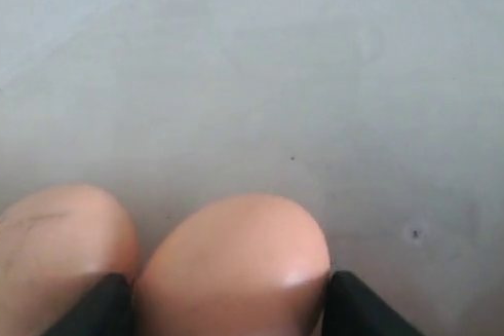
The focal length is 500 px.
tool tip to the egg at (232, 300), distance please 1.6 cm from the fingertips.
